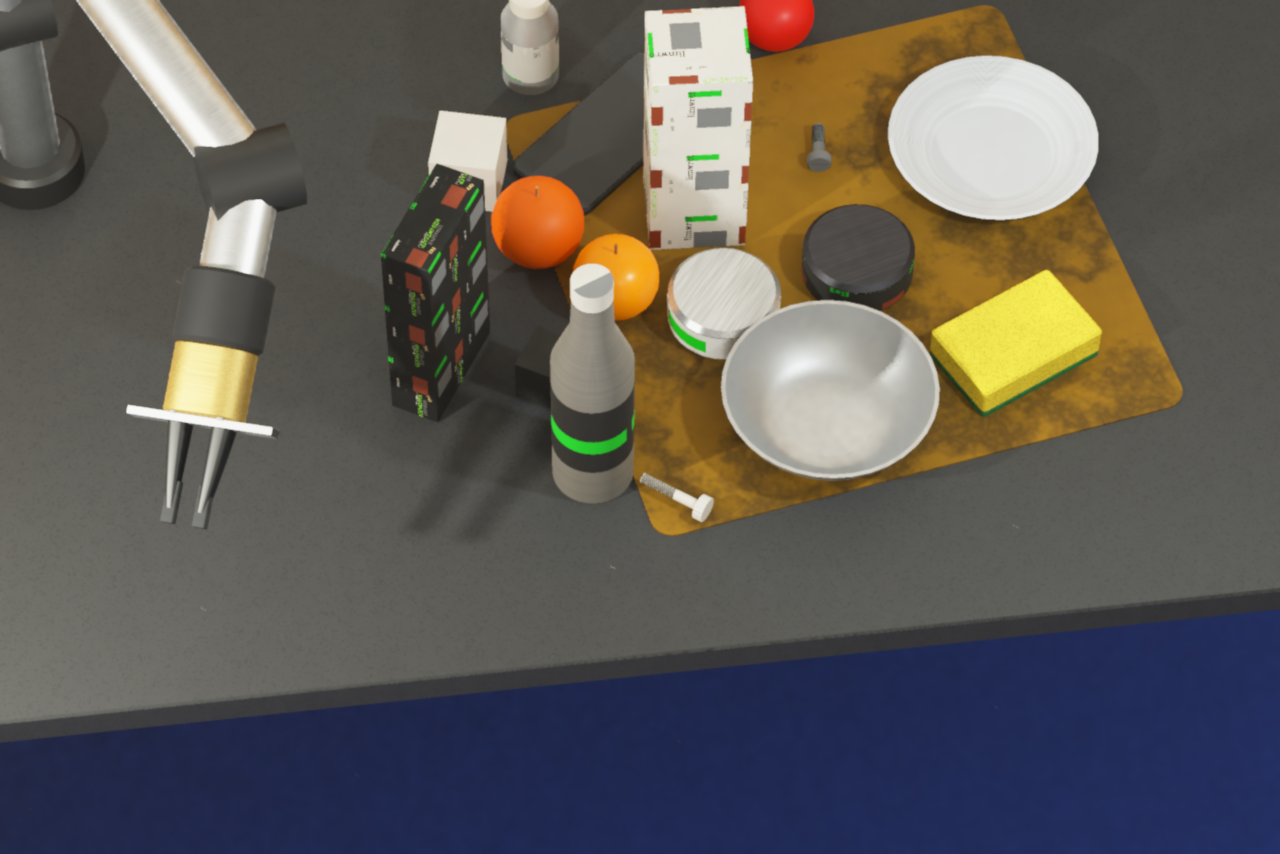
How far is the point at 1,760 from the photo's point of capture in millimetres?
3599

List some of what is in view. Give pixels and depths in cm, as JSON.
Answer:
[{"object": "can", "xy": [719, 299], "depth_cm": 302.3}, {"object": "bolt", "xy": [819, 153], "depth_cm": 312.5}]

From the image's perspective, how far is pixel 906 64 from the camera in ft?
10.504

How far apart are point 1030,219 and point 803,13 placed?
0.809 ft

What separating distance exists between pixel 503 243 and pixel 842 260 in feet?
0.841

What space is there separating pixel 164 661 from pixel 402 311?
303 millimetres

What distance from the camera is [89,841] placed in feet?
11.655

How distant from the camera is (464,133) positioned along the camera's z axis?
3.094m

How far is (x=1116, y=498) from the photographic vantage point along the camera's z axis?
2.967 m

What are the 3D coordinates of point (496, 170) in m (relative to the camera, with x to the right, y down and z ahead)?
(-0.110, -0.196, 3.081)

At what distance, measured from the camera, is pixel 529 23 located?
3.122m

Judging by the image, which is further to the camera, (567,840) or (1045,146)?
(567,840)

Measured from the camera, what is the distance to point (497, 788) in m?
3.586

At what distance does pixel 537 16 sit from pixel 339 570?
48.4cm

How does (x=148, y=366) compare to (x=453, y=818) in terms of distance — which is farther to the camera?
(x=453, y=818)

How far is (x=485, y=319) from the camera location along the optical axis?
119.07 inches

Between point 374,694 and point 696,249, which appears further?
point 696,249

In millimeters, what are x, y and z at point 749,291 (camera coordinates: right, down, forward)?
(82, -102, 3028)
